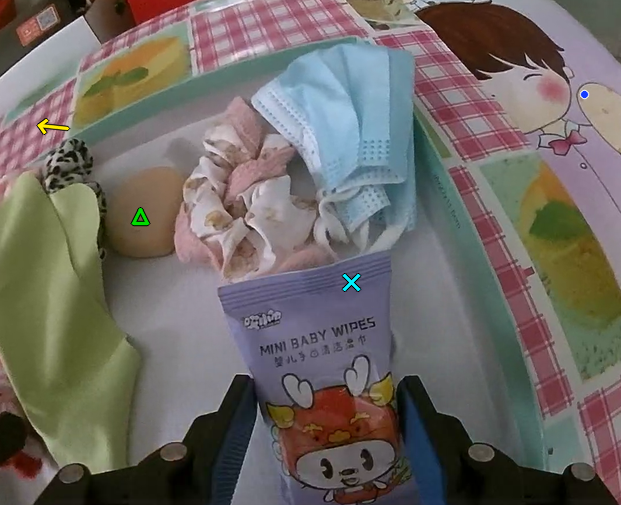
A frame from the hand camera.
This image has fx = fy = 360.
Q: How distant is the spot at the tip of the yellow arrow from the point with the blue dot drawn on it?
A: Estimated: 43.7 centimeters.
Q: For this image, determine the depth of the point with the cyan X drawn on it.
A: 11.8 centimeters from the camera.
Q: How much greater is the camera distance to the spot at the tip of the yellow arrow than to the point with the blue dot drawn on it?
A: It's 8.4 centimeters deeper.
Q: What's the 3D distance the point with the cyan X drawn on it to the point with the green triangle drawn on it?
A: Roughly 10.7 centimeters in a straight line.
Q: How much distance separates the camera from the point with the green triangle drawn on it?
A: 15.8 centimeters.
